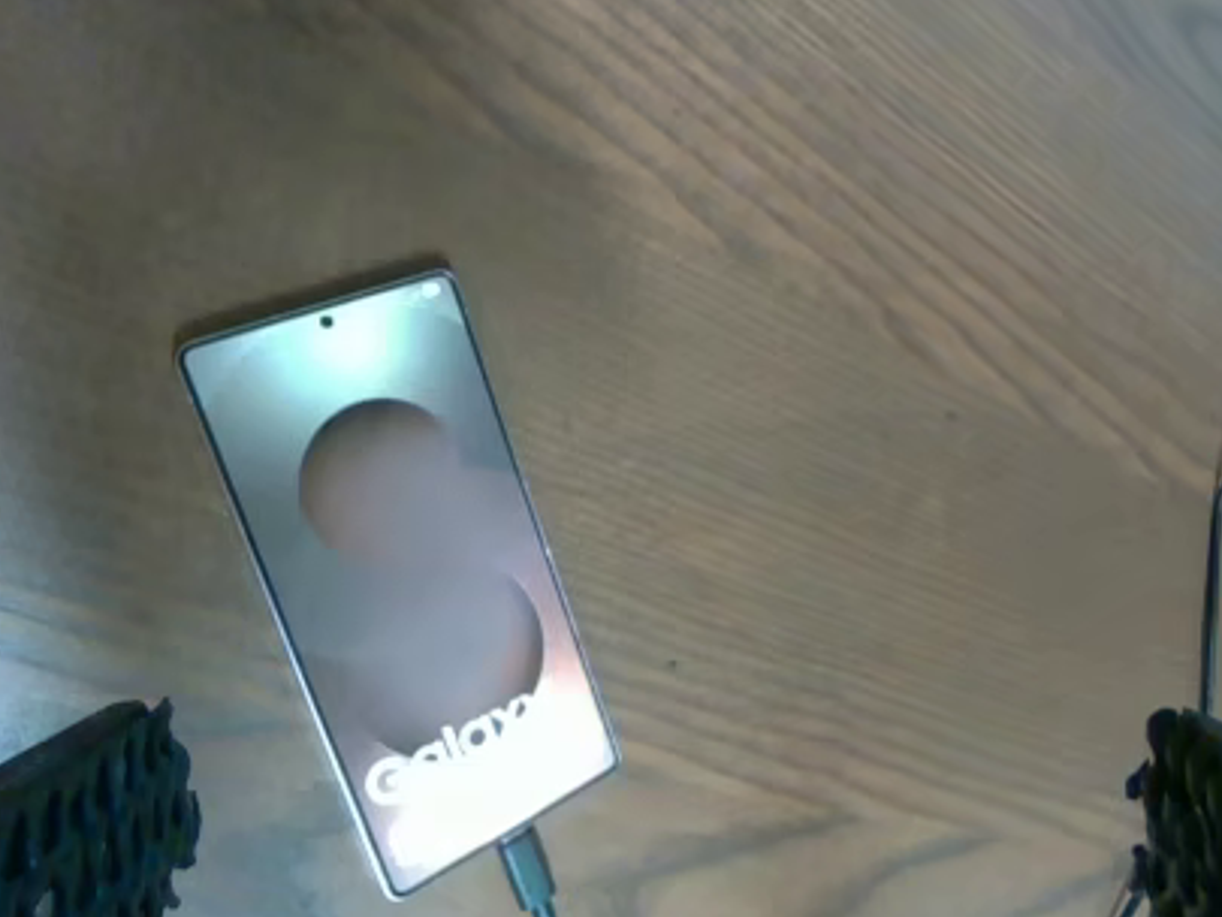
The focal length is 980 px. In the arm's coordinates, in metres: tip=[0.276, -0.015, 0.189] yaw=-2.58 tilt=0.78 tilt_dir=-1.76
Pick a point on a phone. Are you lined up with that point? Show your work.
Phone: pixel (345, 402)
Where the gripper would land, going straight down: (257, 591)
Error right in the picture ≈ 0.019 m
Error up in the picture ≈ 0.051 m
Picture right, in the arm's axes = (cos(yaw), sin(yaw)) = (cos(-2.58), sin(-2.58)) = (-0.846, -0.533)
Picture up, in the arm's axes = (-sin(yaw), cos(yaw)) = (0.533, -0.846)
Move = error right × picture right + error up × picture up = 0.019 × (-0.846, -0.533) + 0.051 × (0.533, -0.846) = (0.011, -0.053) m
New position = tip + move = (0.276, -0.015) + (0.011, -0.053) = (0.287, -0.068) m
Distance to move = √(0.011² + (-0.053)²) = 0.054 m
Lined up (within 0.02 m)? 0.054 ≥ 0.02, so no
